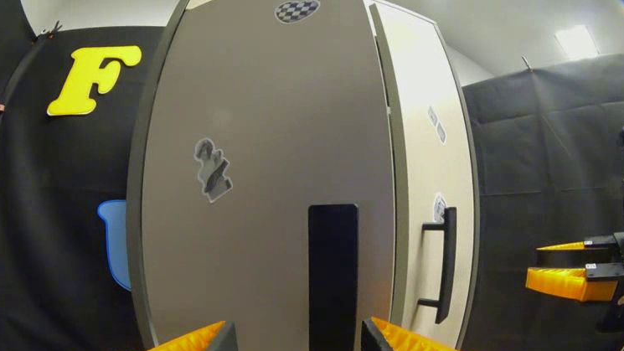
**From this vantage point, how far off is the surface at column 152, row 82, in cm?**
28.3 cm.

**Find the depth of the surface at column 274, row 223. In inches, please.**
Estimated at 7.9 in.

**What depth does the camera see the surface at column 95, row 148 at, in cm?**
About 59.1 cm from the camera.

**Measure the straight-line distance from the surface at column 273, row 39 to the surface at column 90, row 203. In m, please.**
Straight line: 0.712 m.

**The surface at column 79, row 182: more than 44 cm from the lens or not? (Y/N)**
Y.

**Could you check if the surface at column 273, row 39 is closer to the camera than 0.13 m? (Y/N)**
N.

